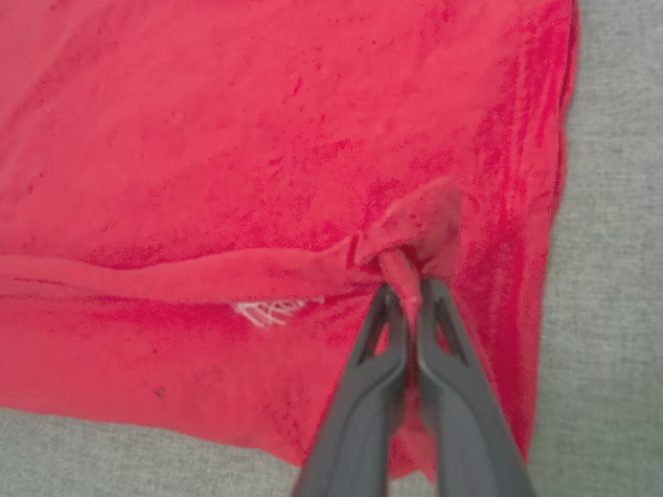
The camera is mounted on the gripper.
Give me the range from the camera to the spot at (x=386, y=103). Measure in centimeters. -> 17.5 cm
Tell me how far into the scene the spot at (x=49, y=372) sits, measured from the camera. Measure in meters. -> 0.193 m
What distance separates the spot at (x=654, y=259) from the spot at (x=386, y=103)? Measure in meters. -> 0.106 m
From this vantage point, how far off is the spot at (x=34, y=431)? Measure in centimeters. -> 19.8 cm
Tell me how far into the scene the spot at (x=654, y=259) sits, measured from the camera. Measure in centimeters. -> 12.4 cm
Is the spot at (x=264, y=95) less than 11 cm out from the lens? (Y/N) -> N
